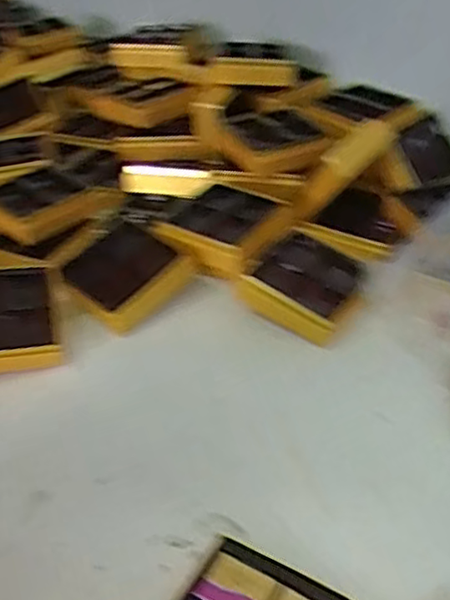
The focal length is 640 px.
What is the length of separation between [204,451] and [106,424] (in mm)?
82

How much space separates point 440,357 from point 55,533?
1.069 ft

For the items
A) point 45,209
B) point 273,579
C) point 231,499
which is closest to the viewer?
point 273,579

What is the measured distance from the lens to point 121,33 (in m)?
1.06

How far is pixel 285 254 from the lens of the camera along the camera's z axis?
61.4cm

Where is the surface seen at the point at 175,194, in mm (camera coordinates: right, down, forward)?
(-56, -119, 738)

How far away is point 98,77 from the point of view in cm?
101.7

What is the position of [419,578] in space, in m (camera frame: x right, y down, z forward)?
(0.120, 0.171, 0.385)

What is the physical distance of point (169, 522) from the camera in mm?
434

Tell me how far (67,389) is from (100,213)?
254 mm

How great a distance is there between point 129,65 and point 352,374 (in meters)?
0.65

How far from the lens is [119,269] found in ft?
2.06

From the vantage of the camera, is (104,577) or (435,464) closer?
(104,577)

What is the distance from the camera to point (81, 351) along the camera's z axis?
56.8 cm

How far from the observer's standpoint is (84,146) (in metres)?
0.89

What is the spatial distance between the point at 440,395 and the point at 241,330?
177 millimetres

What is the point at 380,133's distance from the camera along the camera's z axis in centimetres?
68.1

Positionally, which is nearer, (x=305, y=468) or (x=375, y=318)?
(x=305, y=468)

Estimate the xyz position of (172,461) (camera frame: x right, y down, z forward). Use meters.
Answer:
(-0.039, 0.121, 0.477)

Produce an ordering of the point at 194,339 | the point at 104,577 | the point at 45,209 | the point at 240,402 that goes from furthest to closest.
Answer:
the point at 45,209 → the point at 194,339 → the point at 240,402 → the point at 104,577

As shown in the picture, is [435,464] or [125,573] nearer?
[125,573]

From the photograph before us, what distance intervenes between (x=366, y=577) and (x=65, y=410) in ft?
0.87

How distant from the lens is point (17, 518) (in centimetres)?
44.3
